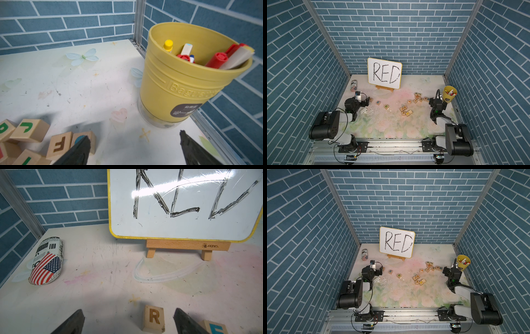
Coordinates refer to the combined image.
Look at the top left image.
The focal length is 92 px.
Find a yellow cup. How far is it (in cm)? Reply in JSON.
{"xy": [185, 88], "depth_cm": 10.0}
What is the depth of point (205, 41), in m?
0.149
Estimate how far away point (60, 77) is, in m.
0.270
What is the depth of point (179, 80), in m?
0.096
